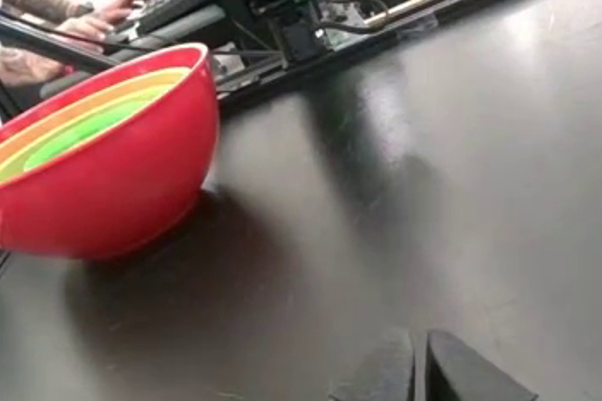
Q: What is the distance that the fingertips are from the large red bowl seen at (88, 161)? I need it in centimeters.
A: 33.5 centimeters.
